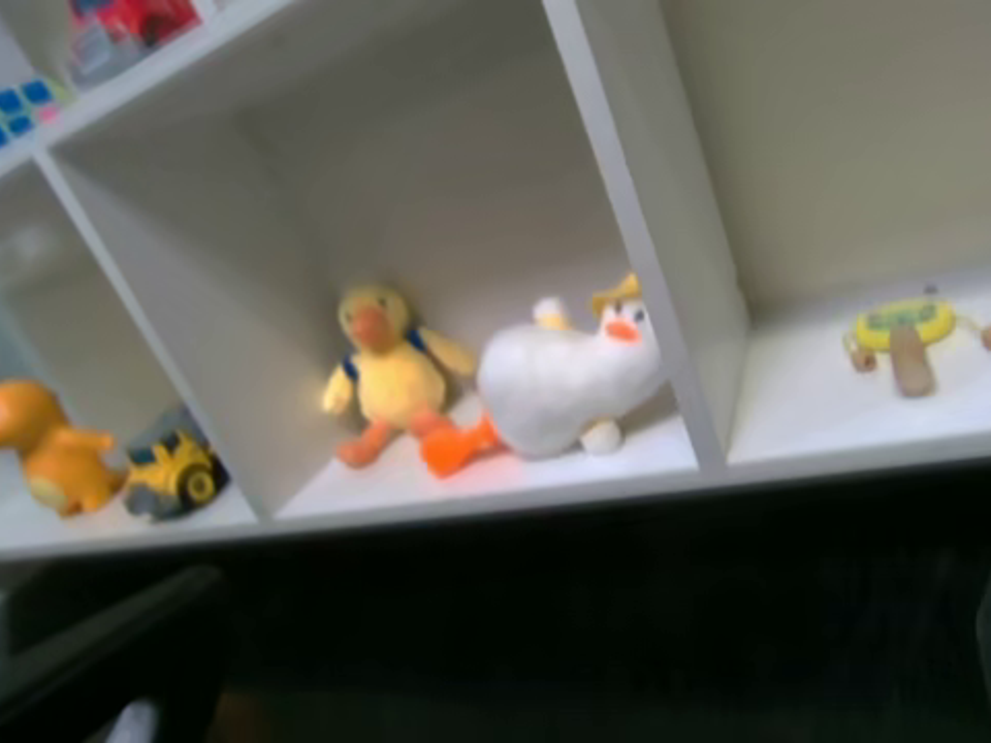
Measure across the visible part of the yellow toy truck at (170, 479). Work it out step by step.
True span ≈ 7.1 cm
Edge pixels: (141, 435), (191, 511)
Span in the image = √((191 − 141)² + (511 − 435)²) = 91 px
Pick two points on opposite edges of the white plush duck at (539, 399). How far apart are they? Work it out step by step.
True span ≈ 7.4 cm
Edge pixels: (519, 326), (555, 453)
Span in the image = √((555 − 519)² + (453 − 326)²) = 132 px
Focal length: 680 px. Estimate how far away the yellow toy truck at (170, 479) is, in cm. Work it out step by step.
Depth = focal length × true span ÷ span in the image = 680 × 7.1 ÷ 91 = 53.1 cm
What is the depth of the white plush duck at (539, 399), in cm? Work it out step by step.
Depth = focal length × true span ÷ span in the image = 680 × 7.4 ÷ 132 = 38.1 cm
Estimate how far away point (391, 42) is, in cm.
43.8
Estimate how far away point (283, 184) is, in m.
0.515
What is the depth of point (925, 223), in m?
0.424
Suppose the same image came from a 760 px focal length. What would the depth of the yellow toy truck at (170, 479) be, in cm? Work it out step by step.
Depth = focal length × true span ÷ span in the image = 760 × 7.1 ÷ 91 = 59.3 cm
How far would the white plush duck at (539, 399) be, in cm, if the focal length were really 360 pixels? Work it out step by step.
Depth = focal length × true span ÷ span in the image = 360 × 7.4 ÷ 132 = 20.2 cm
